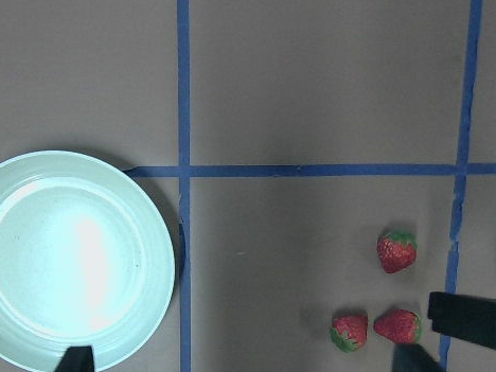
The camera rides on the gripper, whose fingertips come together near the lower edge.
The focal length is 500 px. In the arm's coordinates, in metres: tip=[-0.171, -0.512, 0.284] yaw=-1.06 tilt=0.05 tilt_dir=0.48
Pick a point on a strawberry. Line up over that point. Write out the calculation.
Strawberry: pixel (350, 329)
Where the gripper would land: (226, 234)
Gap right in the picture ≈ 0.105 m
Gap up in the picture ≈ -0.079 m
Picture right, in the arm's axes = (cos(yaw), sin(yaw)) = (cos(-1.06), sin(-1.06)) = (0.489, -0.872)
Picture up, in the arm's axes = (-sin(yaw), cos(yaw)) = (0.872, 0.489)
Move = gap right × picture right + gap up × picture up = 0.105 × (0.489, -0.872) + (-0.079) × (0.872, 0.489) = (-0.018, -0.130) m
Goal = tip + move = (-0.171, -0.512) + (-0.018, -0.130) = (-0.189, -0.642) m
Distance to move = √((-0.018)² + (-0.130)²) = 0.131 m
Lined up already (within 0.02 m)? 0.131 ≥ 0.02, so no
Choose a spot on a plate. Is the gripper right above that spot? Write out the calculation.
Plate: pixel (60, 257)
Where the gripper would land: (226, 234)
Gap right in the picture ≈ -0.147 m
Gap up in the picture ≈ -0.017 m
Picture right, in the arm's axes = (cos(yaw), sin(yaw)) = (cos(-1.06), sin(-1.06)) = (0.489, -0.872)
Picture up, in the arm's axes = (-sin(yaw), cos(yaw)) = (0.872, 0.489)
Move = gap right × picture right + gap up × picture up = -0.147 × (0.489, -0.872) + (-0.017) × (0.872, 0.489) = (-0.087, 0.120) m
Goal = tip + move = (-0.171, -0.512) + (-0.087, 0.120) = (-0.258, -0.392) m
Distance to move = √((-0.087)² + 0.120²) = 0.148 m
Lined up (within 0.02 m)? 0.148 ≥ 0.02, so no
